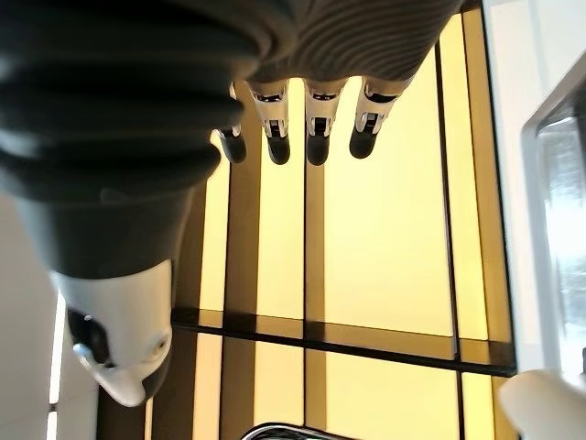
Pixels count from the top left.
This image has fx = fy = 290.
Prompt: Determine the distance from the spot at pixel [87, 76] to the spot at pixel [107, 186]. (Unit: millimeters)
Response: 16 millimeters

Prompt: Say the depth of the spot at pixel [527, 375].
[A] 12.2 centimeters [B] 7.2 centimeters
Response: A

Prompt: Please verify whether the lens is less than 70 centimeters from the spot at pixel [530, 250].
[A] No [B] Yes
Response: B

